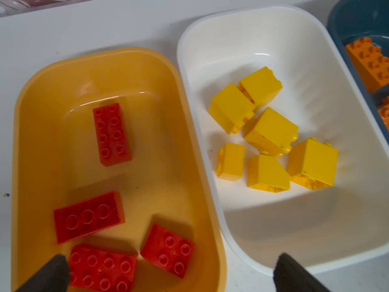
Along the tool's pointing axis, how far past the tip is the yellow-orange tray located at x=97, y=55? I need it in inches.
approx. 7.0 inches
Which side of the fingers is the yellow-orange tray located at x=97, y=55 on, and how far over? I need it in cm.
left: 7.5 centimeters
